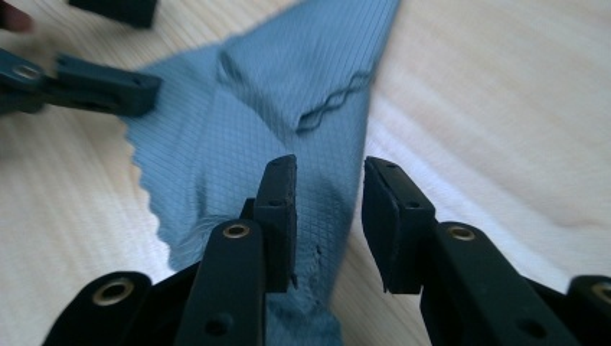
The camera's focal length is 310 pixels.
<question>Which of pixel (425, 55) or pixel (561, 192) is the shorter distance from the camera? Use a full sentence.</question>
<answer>Looking at pixel (425, 55) and pixel (561, 192), the camera sits closer to pixel (561, 192).</answer>
<question>What depth would a depth sensor at the camera report for pixel (95, 36) in cm? Use a full sentence.</question>
<answer>The depth of pixel (95, 36) is 18.2 cm.</answer>
<question>How much distance separates the camera from pixel (100, 77) in cm? Use a full sentence.</question>
<answer>Pixel (100, 77) appears at a camera distance of 13.1 cm.</answer>
<question>Is pixel (587, 277) in front of pixel (56, 52), as seen from the camera?</question>
<answer>yes</answer>
<question>Is distance camera to pixel (94, 235) smaller than 5.7 cm?</question>
<answer>no</answer>
<question>Any idea how far pixel (425, 55) is from pixel (561, 192) in cm? Use a full sentence.</question>
<answer>Between pixel (425, 55) and pixel (561, 192), the distance is 8.6 cm.</answer>
